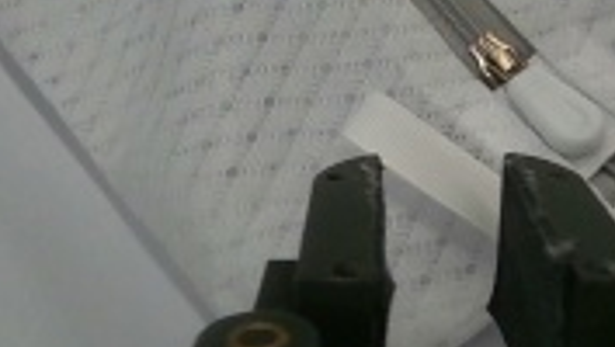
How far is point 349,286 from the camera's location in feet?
0.243

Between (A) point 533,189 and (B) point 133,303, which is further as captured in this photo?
(B) point 133,303

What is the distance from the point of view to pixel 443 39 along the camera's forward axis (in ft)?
0.496

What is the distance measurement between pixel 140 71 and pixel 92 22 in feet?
0.070

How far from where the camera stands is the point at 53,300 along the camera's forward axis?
6.06 inches

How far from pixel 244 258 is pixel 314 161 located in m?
0.022

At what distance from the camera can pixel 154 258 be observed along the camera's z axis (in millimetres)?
150

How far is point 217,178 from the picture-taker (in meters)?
0.150

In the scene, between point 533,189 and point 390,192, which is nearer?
point 533,189

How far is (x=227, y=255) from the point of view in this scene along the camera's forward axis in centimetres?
14.0

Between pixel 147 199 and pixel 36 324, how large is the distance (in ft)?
0.105

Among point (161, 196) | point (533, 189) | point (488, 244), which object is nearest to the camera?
point (533, 189)

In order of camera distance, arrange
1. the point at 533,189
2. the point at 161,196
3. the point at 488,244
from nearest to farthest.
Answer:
1. the point at 533,189
2. the point at 488,244
3. the point at 161,196

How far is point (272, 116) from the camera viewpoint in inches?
5.96

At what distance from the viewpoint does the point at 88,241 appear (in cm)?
15.7

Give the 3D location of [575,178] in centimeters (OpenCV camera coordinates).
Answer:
(3.3, 0.1, 9.1)

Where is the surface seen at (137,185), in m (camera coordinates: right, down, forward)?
(-0.033, 0.003, 0.157)

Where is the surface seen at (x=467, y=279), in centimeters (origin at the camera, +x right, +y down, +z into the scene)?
(2.5, 1.6, 11.5)

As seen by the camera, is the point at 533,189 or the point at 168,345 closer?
the point at 533,189

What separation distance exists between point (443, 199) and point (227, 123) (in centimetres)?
5.1

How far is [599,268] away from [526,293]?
1.5 centimetres

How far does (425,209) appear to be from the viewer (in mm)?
123
